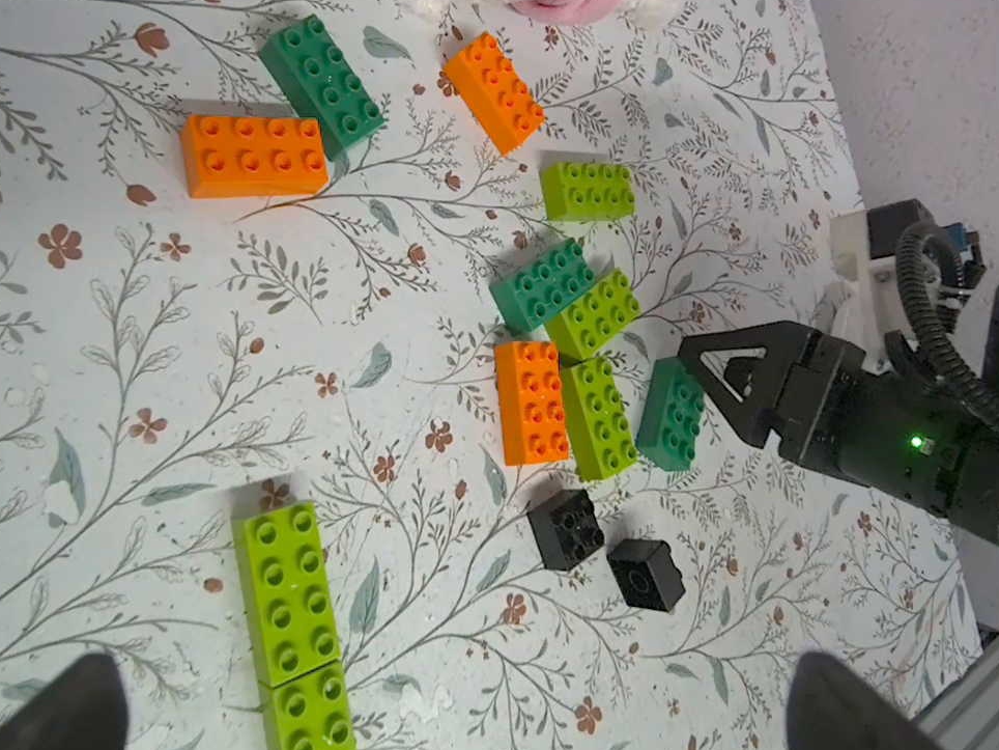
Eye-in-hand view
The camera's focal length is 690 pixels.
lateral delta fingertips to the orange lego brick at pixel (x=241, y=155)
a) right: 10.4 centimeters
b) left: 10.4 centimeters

b

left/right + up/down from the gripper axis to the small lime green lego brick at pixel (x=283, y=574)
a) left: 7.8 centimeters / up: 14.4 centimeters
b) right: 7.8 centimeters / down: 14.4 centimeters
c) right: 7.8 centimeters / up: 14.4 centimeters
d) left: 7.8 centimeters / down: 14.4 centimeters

d

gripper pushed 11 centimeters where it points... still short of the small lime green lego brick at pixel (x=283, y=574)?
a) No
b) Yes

b

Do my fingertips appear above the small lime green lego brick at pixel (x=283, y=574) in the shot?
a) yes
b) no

b

